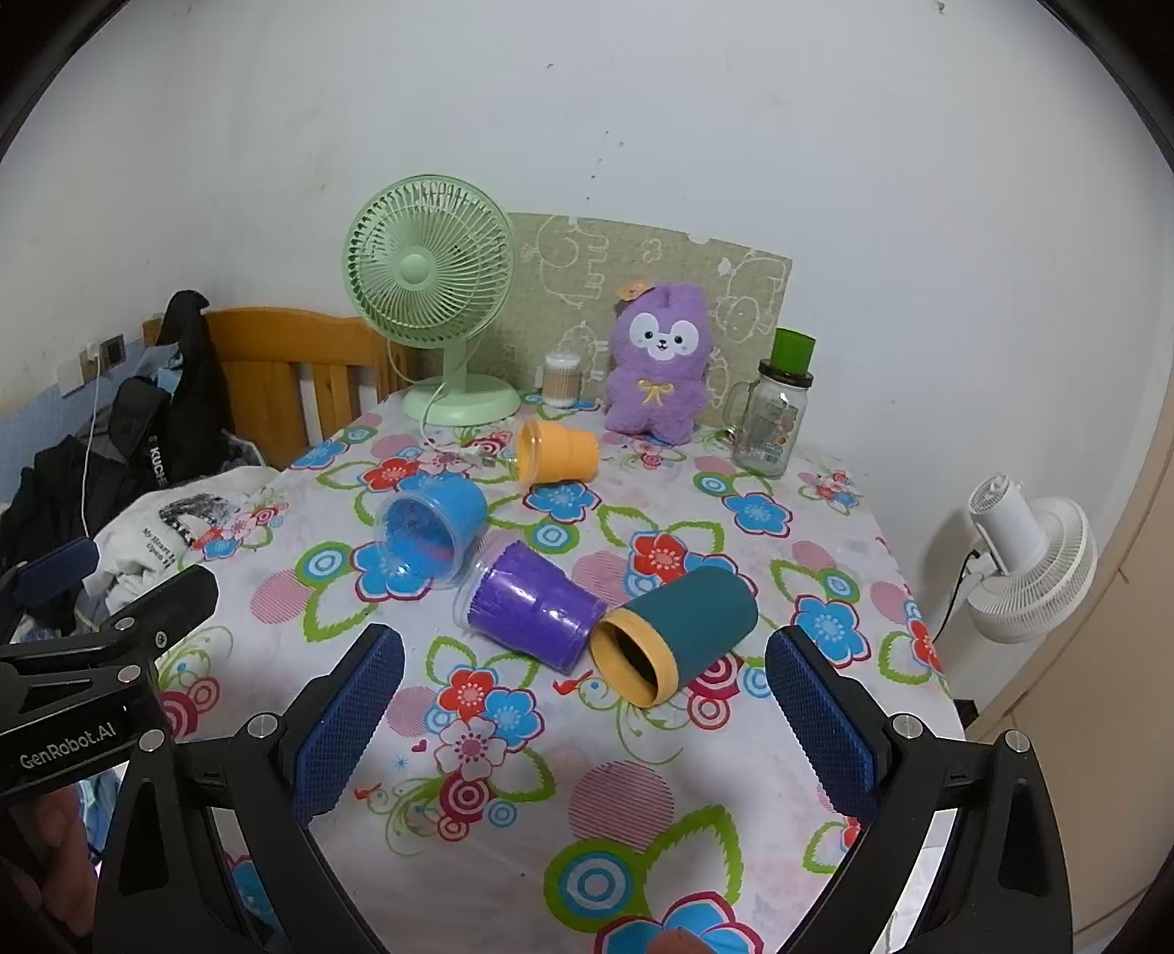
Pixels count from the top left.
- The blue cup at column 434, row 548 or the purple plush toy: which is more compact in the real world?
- the blue cup
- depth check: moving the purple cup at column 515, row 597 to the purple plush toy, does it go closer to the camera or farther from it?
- farther
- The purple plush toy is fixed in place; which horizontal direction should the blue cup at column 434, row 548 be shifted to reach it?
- right
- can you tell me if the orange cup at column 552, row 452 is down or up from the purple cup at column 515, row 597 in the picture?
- up
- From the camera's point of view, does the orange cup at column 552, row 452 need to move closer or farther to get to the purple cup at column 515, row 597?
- closer
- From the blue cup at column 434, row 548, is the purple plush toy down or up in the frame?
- up
